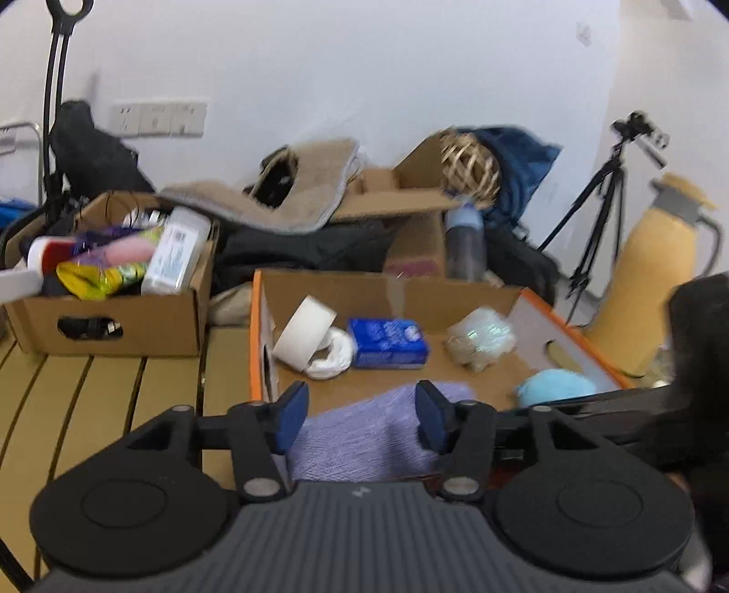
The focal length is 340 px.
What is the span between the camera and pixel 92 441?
178 mm

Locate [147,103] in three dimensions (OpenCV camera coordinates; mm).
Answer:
(-514, -483, 584)

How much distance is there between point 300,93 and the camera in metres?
0.699

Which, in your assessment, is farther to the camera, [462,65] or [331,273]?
[462,65]

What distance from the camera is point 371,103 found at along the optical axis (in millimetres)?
762

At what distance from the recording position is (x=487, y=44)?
0.737 meters

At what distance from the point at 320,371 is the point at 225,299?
0.518 ft

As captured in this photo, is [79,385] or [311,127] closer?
[79,385]

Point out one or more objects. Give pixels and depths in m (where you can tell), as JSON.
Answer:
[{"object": "yellow slatted tabletop", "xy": [91, 397], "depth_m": 0.210}, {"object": "pouch", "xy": [364, 433]}, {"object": "yellow thermos jug", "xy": [656, 283]}]

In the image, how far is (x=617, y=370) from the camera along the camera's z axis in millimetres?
413

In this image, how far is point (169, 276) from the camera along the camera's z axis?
0.824ft

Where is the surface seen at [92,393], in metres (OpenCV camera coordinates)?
(-0.229, 0.075, 0.213)

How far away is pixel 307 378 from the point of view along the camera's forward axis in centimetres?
29.6

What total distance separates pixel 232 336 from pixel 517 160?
2.616ft

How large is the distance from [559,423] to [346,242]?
1.091ft

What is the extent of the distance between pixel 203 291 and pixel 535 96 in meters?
1.138

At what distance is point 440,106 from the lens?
81.1cm

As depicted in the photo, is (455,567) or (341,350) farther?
(341,350)
